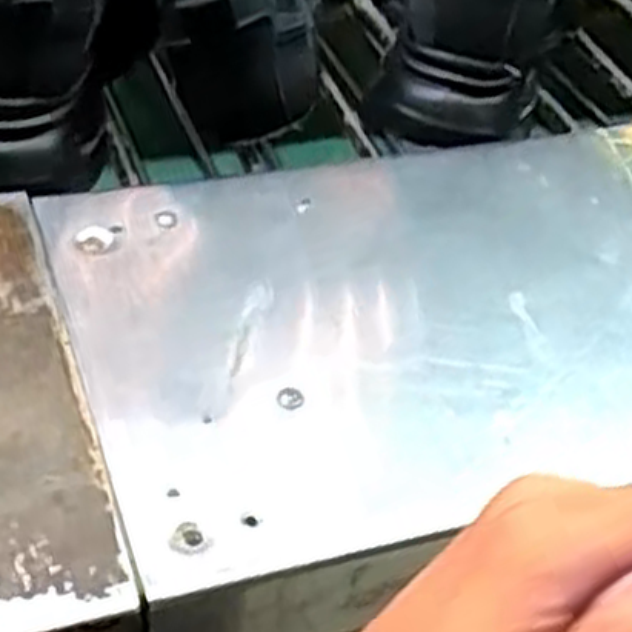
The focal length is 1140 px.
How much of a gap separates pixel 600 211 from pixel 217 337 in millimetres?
221

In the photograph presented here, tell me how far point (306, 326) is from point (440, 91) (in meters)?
0.21

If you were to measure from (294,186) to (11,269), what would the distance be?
0.14 metres

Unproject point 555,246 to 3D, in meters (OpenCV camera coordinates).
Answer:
(0.116, -0.033, 0.546)

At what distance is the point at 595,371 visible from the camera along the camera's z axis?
0.49 m

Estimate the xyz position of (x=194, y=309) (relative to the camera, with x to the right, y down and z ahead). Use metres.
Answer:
(-0.052, -0.003, 0.492)

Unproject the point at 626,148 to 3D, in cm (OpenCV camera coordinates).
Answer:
(17.0, -9.2, 61.5)

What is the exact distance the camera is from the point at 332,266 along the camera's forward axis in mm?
522

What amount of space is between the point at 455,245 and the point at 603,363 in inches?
3.64

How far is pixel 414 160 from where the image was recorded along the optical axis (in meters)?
0.59

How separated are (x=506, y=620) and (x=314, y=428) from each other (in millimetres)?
215

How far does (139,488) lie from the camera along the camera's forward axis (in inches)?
16.50

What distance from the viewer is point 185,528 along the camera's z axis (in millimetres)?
406

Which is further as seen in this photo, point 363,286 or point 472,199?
point 472,199

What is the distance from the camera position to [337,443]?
17.58 inches

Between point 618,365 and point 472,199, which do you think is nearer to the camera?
point 618,365

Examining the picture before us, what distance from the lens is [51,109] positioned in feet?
1.82

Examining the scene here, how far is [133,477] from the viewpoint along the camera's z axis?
424mm

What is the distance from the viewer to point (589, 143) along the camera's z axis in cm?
62.1

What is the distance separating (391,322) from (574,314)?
8.5 cm
